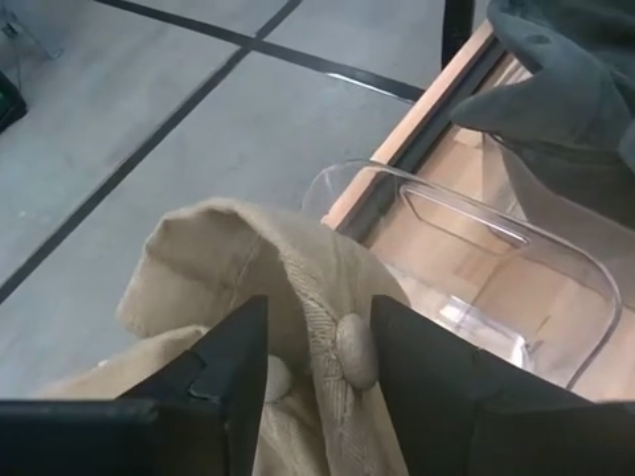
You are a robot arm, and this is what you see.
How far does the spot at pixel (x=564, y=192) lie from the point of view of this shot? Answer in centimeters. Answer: 24.6 centimeters or so.
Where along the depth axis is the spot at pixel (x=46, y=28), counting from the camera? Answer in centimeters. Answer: The spot at pixel (x=46, y=28) sits about 263.9 centimeters away.
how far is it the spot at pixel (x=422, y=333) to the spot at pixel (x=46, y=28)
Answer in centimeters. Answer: ~340.7 centimeters
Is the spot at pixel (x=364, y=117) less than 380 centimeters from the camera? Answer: yes
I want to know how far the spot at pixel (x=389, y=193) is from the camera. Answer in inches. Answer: 14.8 inches or so.
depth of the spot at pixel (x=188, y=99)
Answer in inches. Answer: Somewhere near 76.5 inches.
